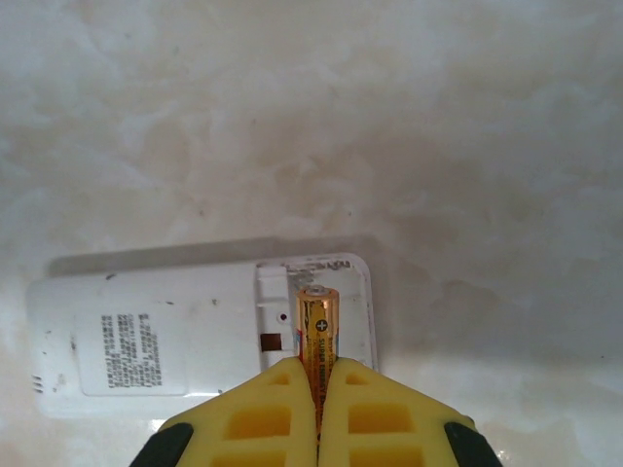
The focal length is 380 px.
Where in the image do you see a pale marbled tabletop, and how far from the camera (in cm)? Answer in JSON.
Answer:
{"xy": [390, 145], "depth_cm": 13.4}

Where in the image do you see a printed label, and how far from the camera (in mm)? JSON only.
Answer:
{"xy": [131, 353], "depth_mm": 131}

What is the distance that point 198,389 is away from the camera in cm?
12.7

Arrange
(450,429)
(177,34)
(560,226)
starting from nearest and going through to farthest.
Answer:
1. (450,429)
2. (560,226)
3. (177,34)

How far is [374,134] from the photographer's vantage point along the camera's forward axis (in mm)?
135

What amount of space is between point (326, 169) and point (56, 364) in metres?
0.12

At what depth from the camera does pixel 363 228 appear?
136 mm

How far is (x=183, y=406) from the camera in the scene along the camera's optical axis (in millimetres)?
128

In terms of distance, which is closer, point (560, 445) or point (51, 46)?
point (560, 445)

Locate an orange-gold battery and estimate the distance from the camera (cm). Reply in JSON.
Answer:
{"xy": [317, 325], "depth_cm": 8.7}

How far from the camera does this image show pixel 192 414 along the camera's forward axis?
0.07 meters

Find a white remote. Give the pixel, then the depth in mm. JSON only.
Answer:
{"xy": [146, 331], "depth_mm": 130}

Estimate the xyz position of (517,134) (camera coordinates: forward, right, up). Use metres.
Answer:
(0.127, 0.069, 0.034)

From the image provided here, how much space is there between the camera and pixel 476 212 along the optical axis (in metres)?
0.13

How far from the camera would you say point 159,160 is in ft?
0.49

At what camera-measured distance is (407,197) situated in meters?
0.13

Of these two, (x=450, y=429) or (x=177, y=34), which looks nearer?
(x=450, y=429)

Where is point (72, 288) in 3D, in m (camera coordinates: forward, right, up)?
(0.138, -0.087, -0.018)

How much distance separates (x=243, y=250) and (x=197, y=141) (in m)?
0.04

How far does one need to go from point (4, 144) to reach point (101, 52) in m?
0.06

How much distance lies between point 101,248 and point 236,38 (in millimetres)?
97
